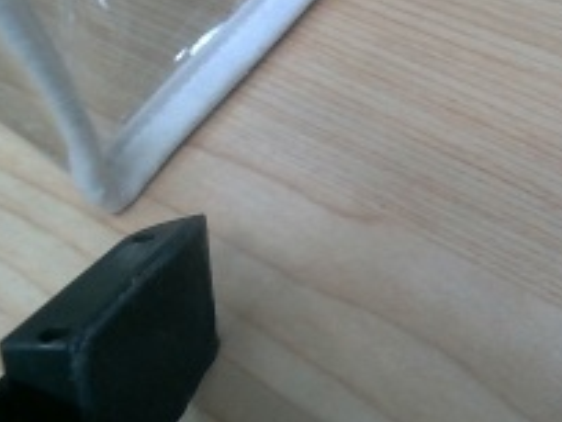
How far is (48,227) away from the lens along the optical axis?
0.122 m

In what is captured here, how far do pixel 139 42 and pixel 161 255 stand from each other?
7.7cm

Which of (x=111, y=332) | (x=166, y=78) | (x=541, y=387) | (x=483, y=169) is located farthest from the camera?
(x=166, y=78)

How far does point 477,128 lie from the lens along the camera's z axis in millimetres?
117

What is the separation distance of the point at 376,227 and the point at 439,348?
0.083ft

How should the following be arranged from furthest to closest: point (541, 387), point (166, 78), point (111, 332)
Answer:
point (166, 78) → point (541, 387) → point (111, 332)

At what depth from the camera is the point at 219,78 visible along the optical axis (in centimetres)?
13.1

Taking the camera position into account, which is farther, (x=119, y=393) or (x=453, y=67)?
(x=453, y=67)

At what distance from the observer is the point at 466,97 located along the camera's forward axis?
0.396 ft

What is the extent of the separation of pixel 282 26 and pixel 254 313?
65 millimetres

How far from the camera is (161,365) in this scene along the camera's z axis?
7.8cm

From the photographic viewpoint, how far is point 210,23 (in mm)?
142

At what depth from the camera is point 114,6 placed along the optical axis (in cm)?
14.9

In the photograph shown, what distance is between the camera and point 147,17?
0.146m

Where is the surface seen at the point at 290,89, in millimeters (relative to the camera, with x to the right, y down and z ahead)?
(3, -26, 129)

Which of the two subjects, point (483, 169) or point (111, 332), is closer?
point (111, 332)

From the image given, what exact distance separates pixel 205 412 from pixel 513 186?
6.8 cm

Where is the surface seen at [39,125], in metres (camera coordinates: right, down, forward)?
(-0.048, -0.017, 0.134)

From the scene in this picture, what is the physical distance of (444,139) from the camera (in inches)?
4.60

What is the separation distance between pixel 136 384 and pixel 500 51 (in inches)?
3.91

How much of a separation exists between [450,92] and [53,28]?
0.299 ft

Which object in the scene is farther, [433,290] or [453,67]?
[453,67]

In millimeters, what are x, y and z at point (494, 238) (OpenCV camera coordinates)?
(39, 5, 104)
